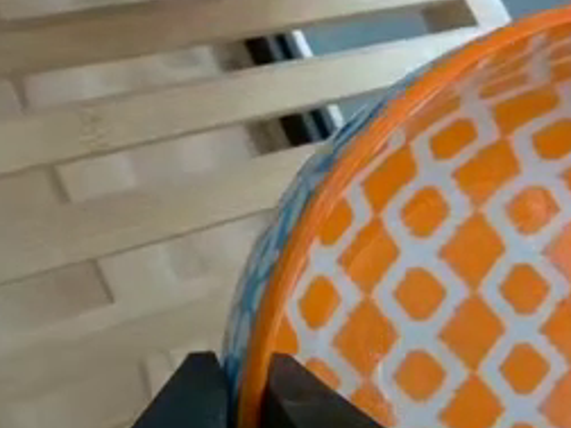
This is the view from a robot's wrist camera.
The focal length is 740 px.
Q1. Who's closer to the camera, point <529, 225> or point <177, 32>?
A1. Point <529, 225> is nearer.

Q2. How far into the scene is point <488, 297>, counting from the camera?
A2. 15.0 centimeters.

Q3. Along the viewing direction, how far away is point <229, 232>?
A3. I'd estimate 20.7 centimeters.

Q4. Out of point <420, 207> and point <300, 87>, which is closer in?
A4. The nearer one is point <420, 207>.

Q5. Say how far point <229, 232> is from point <488, 297>.
A5. That's roughly 8.0 centimeters.

Q6. How far is point <128, 78> from where the picture was taken?
A6. Approximately 20.5 centimeters.

Q7. Work out how far point <177, 32> is from point <420, 207>.
A7. Around 10.3 centimeters, point to point.

